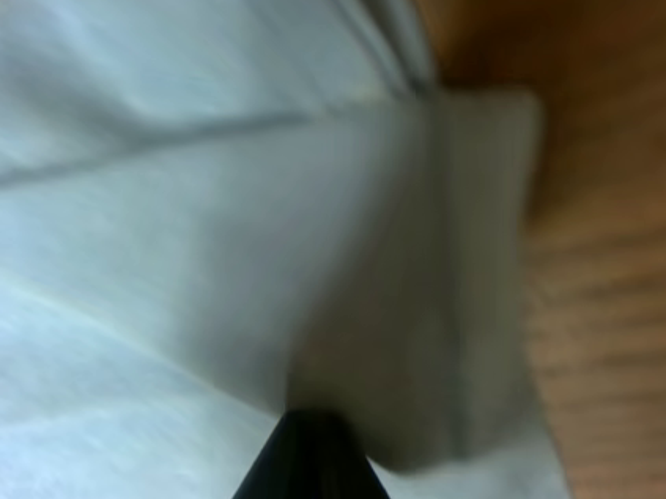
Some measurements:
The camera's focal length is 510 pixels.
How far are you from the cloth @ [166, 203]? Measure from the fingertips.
approx. 5.1 centimetres
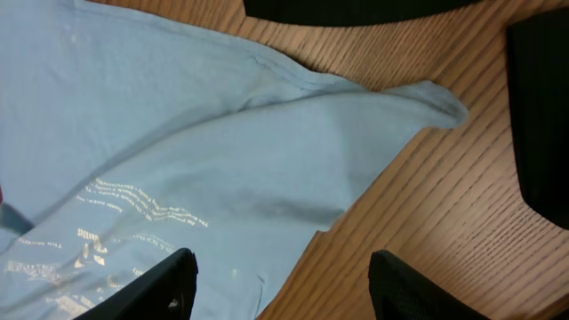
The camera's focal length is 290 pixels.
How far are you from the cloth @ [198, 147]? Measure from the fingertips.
approx. 21.1 centimetres
